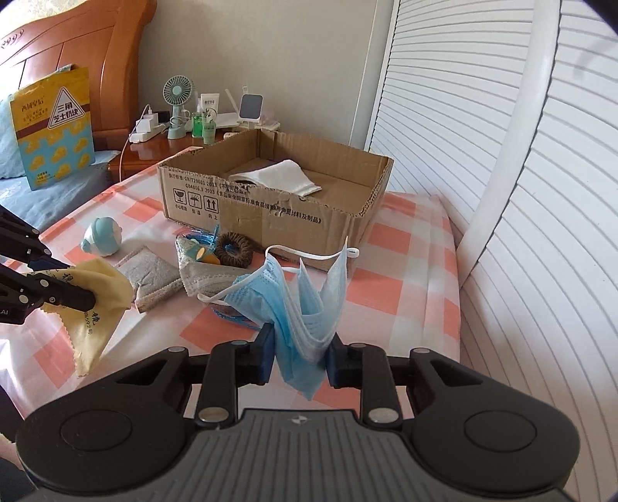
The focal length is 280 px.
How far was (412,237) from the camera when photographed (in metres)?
0.386

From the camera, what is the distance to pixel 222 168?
0.440 metres

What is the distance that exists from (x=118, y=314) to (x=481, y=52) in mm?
634

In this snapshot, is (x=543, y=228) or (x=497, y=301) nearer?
(x=543, y=228)

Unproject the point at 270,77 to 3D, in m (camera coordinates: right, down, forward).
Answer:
(-0.106, -0.680, 0.879)

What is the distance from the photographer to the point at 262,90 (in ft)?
2.993

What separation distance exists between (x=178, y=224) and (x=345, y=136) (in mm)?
884

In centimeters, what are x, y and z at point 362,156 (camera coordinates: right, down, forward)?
(10.6, -18.2, 45.3)

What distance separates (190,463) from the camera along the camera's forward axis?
0.041 m

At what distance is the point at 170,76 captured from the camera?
829mm

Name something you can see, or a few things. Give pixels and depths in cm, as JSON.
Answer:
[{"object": "nightstand", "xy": [155, 151], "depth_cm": 71.3}, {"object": "blue face mask", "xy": [309, 305], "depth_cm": 12.1}]

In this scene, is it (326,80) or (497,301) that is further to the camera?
(326,80)

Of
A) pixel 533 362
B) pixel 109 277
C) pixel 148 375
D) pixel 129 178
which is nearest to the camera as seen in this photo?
pixel 148 375

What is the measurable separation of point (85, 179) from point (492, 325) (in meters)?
0.955

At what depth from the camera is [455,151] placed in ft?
1.509

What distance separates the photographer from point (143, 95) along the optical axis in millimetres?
857

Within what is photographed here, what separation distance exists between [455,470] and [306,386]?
0.322 ft

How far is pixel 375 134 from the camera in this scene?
928mm
